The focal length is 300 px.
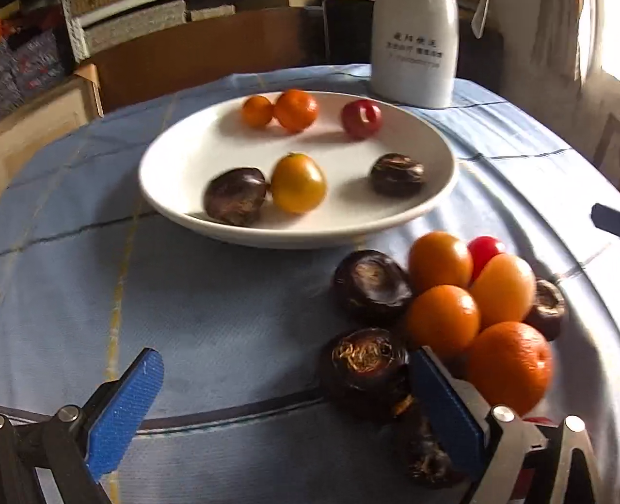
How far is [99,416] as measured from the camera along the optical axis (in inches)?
2.25

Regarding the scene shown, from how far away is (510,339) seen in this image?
104 mm

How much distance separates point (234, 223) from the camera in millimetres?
174

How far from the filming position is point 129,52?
753mm

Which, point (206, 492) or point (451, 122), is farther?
point (451, 122)

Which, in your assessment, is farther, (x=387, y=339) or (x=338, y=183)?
(x=338, y=183)

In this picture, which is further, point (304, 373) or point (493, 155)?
point (493, 155)

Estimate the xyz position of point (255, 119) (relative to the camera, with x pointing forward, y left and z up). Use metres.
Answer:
(0.287, 0.054, 0.139)

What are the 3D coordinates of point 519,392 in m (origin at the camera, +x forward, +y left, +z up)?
(0.092, -0.090, -0.056)

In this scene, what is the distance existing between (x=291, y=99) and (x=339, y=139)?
6.3 cm

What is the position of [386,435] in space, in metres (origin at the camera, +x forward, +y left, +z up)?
(0.111, -0.036, -0.080)

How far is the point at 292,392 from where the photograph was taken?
0.414ft

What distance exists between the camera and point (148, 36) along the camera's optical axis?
29.42 inches

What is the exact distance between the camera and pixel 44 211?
23.0cm

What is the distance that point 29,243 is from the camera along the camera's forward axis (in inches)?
7.74

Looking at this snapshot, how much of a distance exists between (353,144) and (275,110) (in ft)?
0.277

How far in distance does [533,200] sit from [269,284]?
0.270 metres

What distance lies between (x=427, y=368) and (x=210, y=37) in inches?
46.30

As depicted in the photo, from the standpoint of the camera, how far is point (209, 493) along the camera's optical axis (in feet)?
0.295

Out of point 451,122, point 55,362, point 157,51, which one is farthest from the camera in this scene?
point 157,51

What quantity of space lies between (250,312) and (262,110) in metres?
0.219

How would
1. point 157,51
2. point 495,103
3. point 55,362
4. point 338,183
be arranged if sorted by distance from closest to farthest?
point 55,362, point 338,183, point 495,103, point 157,51

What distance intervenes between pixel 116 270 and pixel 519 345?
238mm
